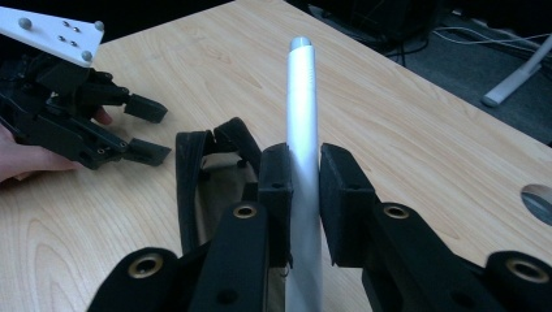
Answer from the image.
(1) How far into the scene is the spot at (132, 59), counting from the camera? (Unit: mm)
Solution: around 408 millimetres
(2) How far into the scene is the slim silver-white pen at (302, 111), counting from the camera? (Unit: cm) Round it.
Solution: around 11 centimetres
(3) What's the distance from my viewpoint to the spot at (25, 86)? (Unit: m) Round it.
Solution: around 0.21 metres
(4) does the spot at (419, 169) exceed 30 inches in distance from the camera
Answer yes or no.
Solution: no
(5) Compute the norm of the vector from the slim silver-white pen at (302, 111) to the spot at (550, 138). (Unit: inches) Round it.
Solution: around 61 inches
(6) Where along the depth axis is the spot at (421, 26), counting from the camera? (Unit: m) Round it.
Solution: around 1.51 metres
